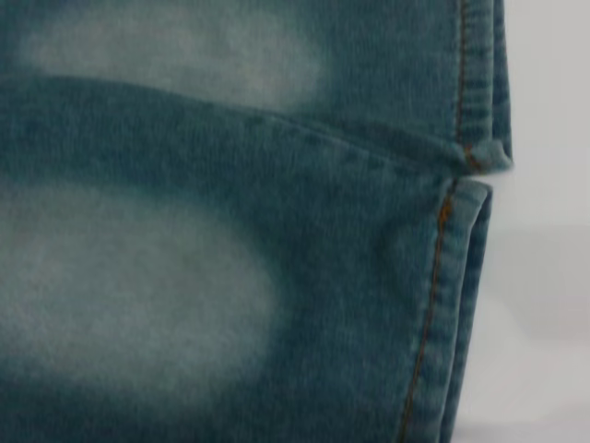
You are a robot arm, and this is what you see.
Question: Between the surface at <51, 21> and the surface at <70, 201>, what's the distance? [m]
Answer: Approx. 0.117m.

Question: Which lies at the greater depth: the surface at <51, 21> or the surface at <78, 224>?
Answer: The surface at <51, 21>.

Question: camera to the surface at <551, 192> distance pls
[m]
Answer: Approx. 0.281m.

Question: How distant is the surface at <462, 177> from the surface at <78, 224>? [m]
Answer: Approx. 0.188m.

Question: Please estimate how far the surface at <249, 180> lies from the surface at <551, 192>. [m]
Answer: Approx. 0.151m.

